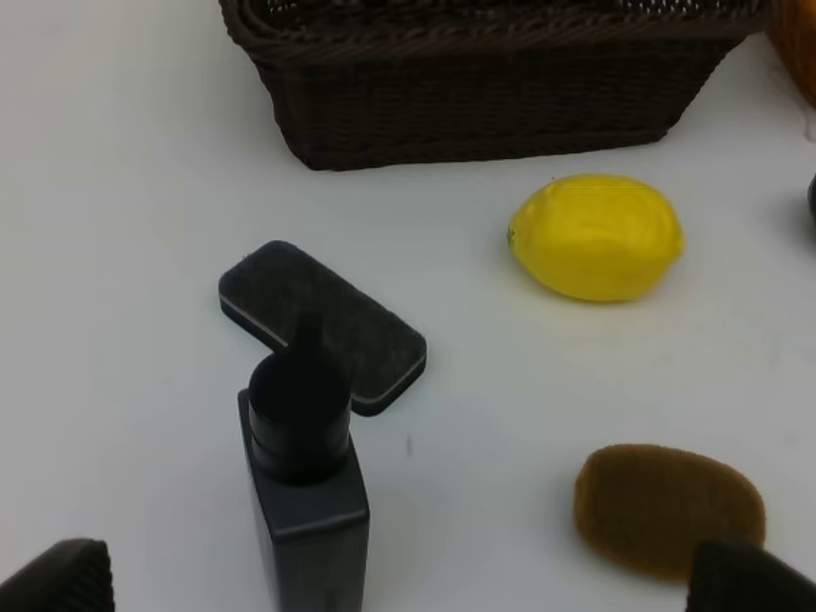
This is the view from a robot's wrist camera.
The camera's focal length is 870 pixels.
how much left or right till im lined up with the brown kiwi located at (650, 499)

11.5 centimeters to the right

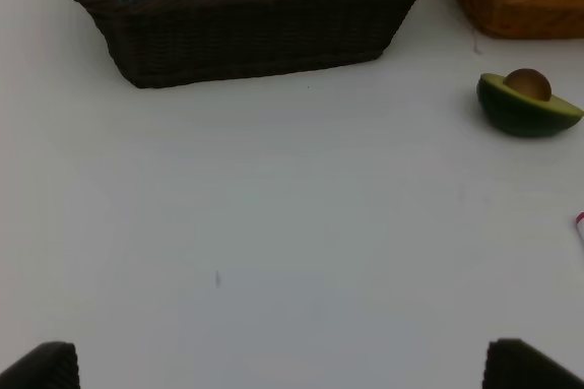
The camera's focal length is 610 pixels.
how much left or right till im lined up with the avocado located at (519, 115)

20.7 centimeters to the right

